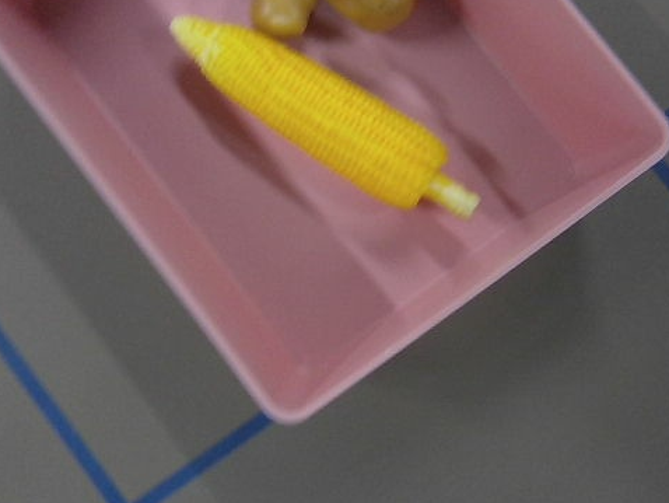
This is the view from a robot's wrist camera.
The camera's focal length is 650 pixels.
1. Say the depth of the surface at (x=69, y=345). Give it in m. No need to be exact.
0.41
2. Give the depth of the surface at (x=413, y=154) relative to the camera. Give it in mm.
371
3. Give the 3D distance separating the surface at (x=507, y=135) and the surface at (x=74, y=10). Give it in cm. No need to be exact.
29
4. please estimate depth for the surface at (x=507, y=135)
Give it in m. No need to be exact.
0.40
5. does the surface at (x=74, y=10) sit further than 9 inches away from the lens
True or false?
true
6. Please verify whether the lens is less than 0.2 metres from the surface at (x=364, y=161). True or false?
false
